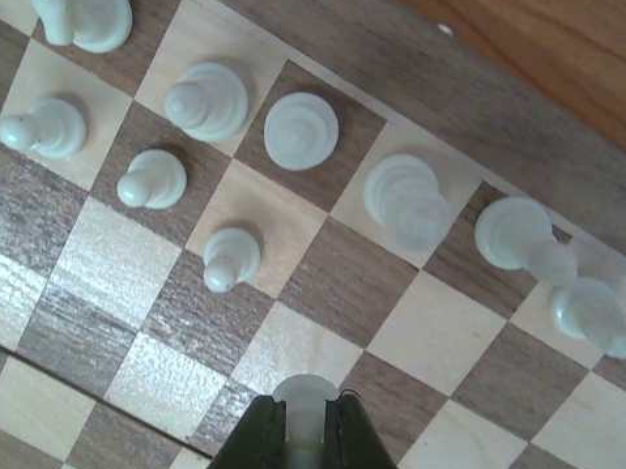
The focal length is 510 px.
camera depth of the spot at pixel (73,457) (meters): 0.165
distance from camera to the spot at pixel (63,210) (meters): 0.144
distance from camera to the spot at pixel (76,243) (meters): 0.146
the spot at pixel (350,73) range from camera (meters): 0.134
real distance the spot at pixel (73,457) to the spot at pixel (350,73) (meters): 0.149
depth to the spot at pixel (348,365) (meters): 0.154
